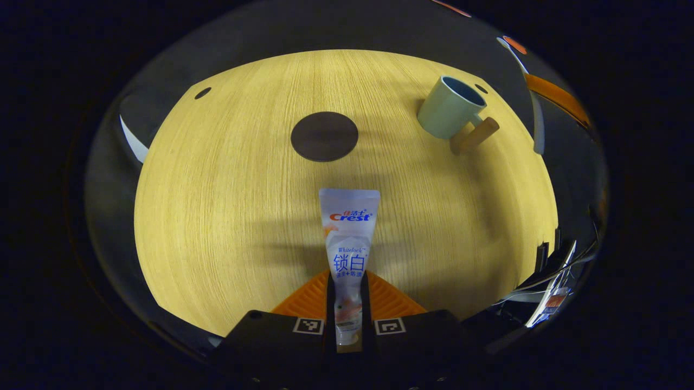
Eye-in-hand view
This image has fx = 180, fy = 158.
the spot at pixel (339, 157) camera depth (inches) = 7.0
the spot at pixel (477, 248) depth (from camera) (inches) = 6.4
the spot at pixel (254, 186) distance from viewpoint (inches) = 6.6
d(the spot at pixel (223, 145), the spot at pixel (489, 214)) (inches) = 14.3
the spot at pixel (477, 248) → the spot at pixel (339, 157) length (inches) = 8.3
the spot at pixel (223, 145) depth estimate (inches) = 6.8
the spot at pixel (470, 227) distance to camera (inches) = 6.6
